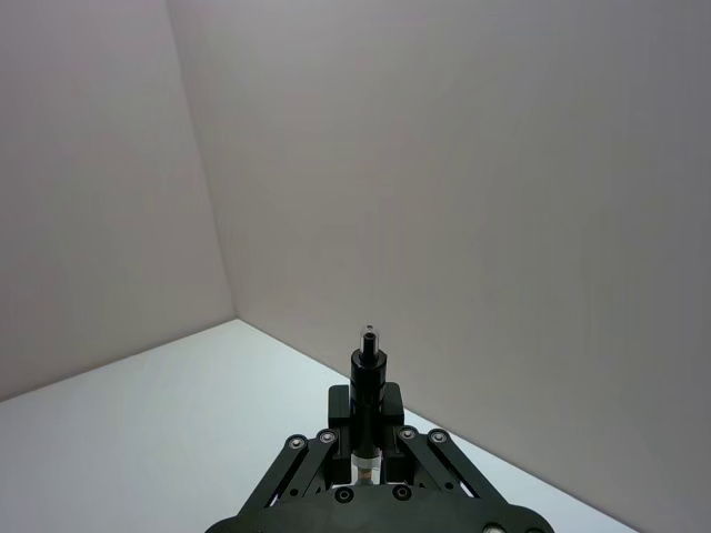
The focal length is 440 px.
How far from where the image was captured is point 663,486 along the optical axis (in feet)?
1.124

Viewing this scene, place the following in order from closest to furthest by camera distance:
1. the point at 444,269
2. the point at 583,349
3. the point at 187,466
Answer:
the point at 583,349, the point at 444,269, the point at 187,466

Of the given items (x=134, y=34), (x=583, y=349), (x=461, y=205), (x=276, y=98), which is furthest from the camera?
(x=134, y=34)

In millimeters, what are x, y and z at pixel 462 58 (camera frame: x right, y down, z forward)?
(93, -177, 369)

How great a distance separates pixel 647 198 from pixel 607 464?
0.766ft

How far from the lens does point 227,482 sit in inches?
18.69

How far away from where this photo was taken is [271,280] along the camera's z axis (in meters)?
0.771

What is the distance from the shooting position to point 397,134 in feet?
1.481

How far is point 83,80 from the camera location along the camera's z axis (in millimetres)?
700

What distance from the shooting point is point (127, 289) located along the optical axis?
2.627 ft

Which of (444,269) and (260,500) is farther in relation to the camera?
(444,269)

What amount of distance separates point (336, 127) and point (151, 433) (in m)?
0.466

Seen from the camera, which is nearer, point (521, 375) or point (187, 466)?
point (521, 375)

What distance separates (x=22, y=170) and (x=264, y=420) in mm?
538

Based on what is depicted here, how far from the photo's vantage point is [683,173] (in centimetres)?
27.5

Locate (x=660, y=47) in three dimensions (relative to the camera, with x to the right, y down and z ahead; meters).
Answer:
(0.188, -0.135, 0.265)

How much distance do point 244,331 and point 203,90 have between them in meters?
0.448

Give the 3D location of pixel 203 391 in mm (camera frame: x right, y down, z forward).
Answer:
(-227, 190, 666)

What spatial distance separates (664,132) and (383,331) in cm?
36.9

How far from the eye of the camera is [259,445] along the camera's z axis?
1.727ft

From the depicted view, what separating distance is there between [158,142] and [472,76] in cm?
62.3

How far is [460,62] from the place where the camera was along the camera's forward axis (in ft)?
1.219

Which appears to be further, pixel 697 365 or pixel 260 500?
pixel 697 365
